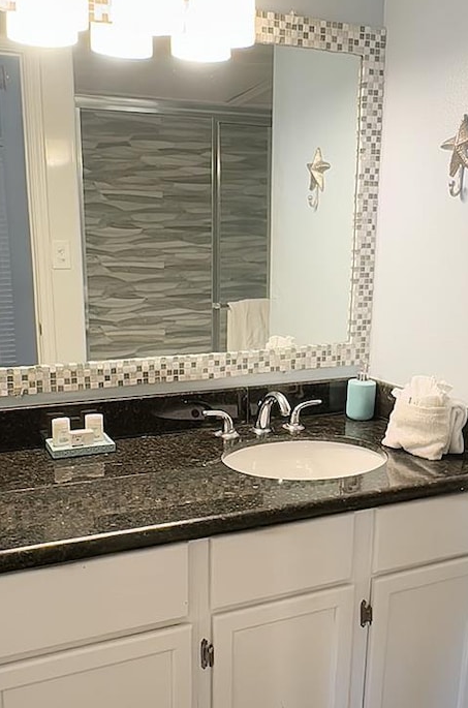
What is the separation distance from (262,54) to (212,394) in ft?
2.96

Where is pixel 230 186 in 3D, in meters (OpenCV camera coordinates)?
(-0.01, -0.45, 1.85)

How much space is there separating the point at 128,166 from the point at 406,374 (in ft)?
3.07

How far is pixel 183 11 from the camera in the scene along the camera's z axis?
1.59m

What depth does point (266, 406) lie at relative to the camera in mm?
1859

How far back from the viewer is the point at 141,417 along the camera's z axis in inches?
70.9

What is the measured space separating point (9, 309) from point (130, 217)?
15.0 inches

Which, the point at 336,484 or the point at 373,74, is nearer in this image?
the point at 336,484

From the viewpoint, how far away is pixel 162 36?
66.3 inches

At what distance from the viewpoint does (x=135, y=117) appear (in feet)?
5.64

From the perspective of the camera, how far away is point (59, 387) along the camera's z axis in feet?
5.66

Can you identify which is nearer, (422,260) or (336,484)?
(336,484)

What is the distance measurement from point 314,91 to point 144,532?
131 centimetres

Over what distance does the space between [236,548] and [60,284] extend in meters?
0.80

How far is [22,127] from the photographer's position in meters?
1.62

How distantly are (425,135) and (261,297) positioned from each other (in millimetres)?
593

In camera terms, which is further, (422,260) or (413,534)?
(422,260)

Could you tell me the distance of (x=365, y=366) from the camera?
2073 millimetres

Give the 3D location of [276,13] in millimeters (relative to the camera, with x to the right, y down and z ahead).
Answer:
(107, -869, 1789)

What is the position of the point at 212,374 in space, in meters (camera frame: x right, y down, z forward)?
(-0.06, 0.06, 1.88)

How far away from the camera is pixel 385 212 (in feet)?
6.47
